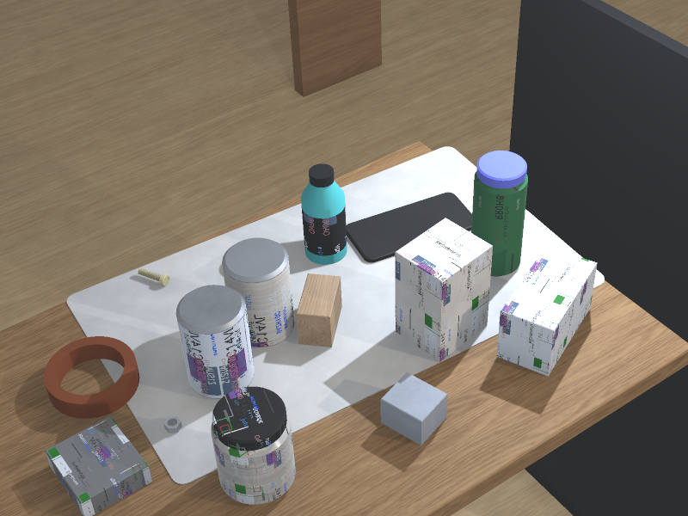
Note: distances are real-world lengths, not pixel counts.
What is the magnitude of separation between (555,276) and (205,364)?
15.77 inches

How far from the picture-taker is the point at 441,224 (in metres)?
1.245

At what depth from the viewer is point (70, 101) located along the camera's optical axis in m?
3.130

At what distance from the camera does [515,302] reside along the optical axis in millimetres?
1220

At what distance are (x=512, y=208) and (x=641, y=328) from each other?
0.672ft

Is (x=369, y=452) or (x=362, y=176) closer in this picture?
(x=369, y=452)

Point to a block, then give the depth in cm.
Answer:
(319, 310), 125.5 cm

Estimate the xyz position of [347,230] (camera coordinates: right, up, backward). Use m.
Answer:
(0.004, 0.036, -1.423)

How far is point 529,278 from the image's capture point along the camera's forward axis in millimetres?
1248

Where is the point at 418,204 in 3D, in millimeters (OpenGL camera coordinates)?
(97, 70, -1457)

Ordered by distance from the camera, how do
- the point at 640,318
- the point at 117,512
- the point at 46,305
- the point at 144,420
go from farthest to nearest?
the point at 46,305 → the point at 640,318 → the point at 144,420 → the point at 117,512

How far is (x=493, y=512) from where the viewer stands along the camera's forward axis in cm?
205.1

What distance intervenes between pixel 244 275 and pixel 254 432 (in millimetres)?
212

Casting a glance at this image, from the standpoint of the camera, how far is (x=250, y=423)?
1070 millimetres

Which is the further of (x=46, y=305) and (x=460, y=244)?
(x=46, y=305)

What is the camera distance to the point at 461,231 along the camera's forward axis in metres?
1.233

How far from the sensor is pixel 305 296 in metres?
1.273

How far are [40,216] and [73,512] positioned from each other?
173.2cm
